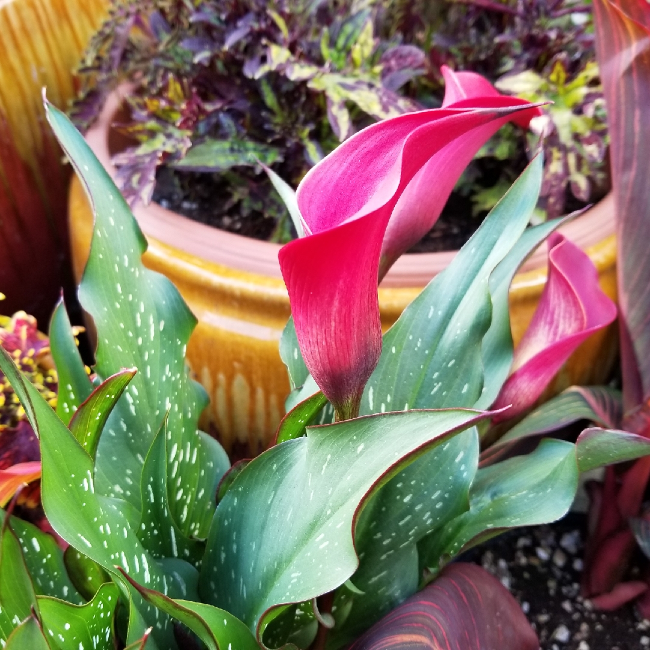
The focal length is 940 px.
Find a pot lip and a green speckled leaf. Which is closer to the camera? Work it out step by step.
Pot lip: pixel (268, 253), depth ≈ 61.6 cm
Green speckled leaf: pixel (141, 345), depth ≈ 52.0 cm
Comparison: 52.0 < 61.6
Closer: green speckled leaf
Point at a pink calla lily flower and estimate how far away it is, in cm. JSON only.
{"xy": [365, 221], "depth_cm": 35.4}
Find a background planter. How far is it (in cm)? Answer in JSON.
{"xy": [264, 308], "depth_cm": 59.7}
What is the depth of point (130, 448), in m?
0.52
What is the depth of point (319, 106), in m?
0.73
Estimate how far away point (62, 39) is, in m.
0.78
